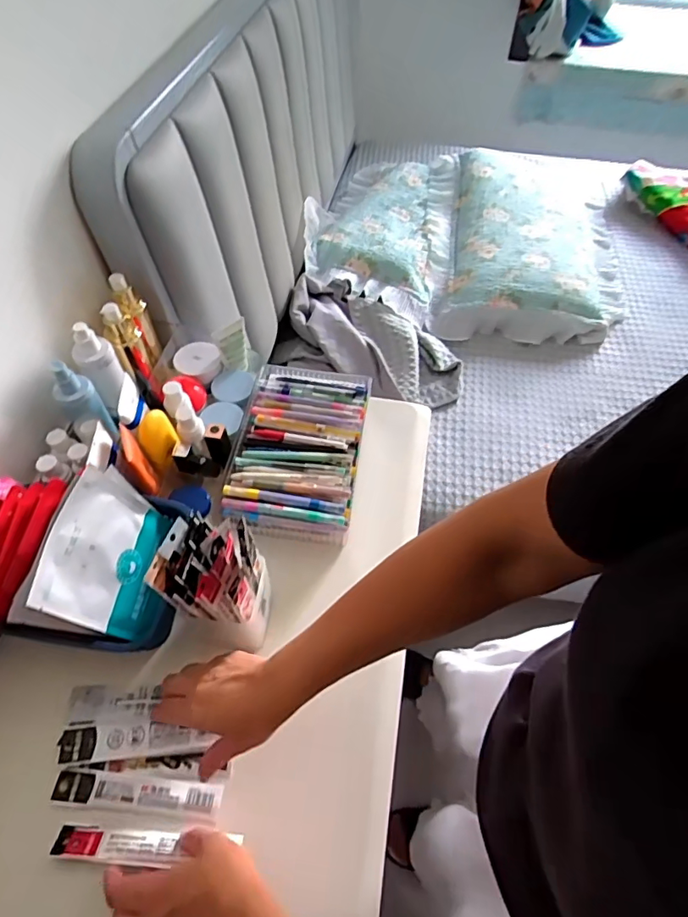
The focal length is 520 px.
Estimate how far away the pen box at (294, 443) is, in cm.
70.3
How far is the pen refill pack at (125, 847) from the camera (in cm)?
46.4
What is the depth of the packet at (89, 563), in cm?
49.9
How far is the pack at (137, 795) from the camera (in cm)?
49.7
